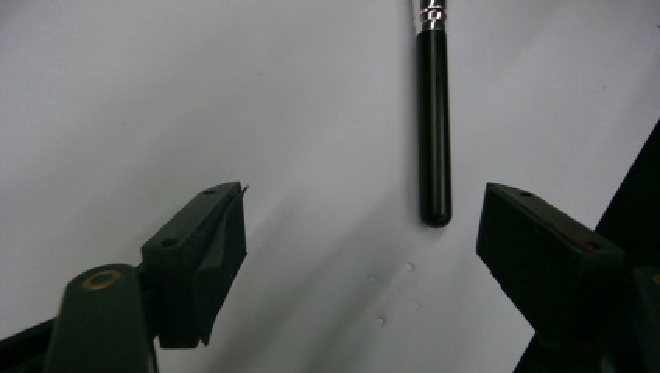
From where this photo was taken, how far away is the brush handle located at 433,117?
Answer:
4.9 inches
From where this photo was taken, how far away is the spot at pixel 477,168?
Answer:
5.5 inches
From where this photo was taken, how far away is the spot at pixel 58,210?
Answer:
4.3 inches
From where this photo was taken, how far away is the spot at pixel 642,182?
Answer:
5.9 inches
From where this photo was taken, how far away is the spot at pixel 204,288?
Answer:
2.6 inches
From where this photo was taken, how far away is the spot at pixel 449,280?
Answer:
5.1 inches
